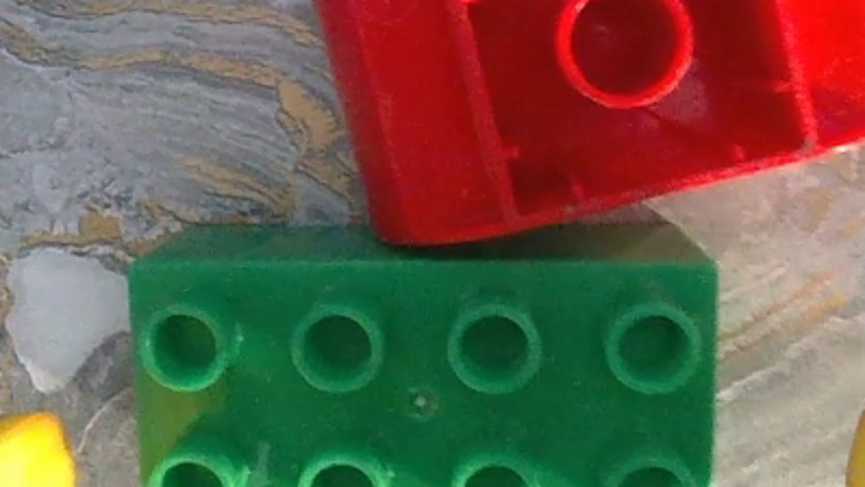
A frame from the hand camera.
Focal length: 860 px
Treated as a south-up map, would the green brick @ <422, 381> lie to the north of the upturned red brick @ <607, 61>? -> Yes.
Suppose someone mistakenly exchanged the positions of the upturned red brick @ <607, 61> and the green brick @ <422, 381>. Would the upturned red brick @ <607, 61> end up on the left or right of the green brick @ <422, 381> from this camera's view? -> Left.
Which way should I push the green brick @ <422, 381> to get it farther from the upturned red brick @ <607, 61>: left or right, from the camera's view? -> Left.
